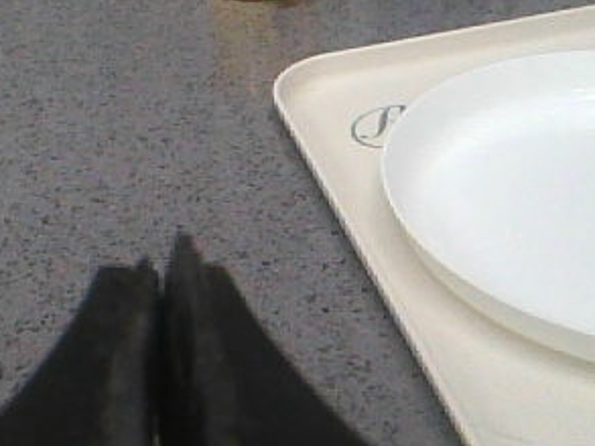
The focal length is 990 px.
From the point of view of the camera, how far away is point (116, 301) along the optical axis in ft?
0.360

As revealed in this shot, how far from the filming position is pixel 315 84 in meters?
0.482

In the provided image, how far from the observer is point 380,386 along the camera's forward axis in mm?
329

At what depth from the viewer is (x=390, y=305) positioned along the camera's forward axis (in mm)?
345

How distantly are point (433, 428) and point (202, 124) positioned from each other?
20.1 cm

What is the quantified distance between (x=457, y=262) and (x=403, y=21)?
0.707ft

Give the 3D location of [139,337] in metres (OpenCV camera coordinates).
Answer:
(-0.016, 0.012, 0.102)

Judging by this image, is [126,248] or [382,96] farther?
[382,96]

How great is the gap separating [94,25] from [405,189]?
9.81 inches

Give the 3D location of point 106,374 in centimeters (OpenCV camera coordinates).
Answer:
(-1.8, 1.4, 9.3)

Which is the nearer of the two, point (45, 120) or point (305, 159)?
point (305, 159)

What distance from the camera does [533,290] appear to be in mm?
360

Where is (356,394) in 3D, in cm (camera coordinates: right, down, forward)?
(1.8, 5.3, 32.7)

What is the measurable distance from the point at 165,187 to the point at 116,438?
1.125ft

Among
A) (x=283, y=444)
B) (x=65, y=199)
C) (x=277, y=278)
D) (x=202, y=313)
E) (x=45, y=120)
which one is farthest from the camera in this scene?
(x=45, y=120)

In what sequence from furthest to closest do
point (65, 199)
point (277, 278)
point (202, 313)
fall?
point (65, 199), point (277, 278), point (202, 313)

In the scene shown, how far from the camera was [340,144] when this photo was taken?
441 millimetres

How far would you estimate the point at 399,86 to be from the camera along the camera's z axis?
481mm

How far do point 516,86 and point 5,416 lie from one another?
39.6 centimetres

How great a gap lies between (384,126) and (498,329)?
0.439 ft

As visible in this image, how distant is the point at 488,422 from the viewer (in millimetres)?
316

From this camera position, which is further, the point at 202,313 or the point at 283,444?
the point at 202,313

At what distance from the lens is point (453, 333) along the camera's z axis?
345mm
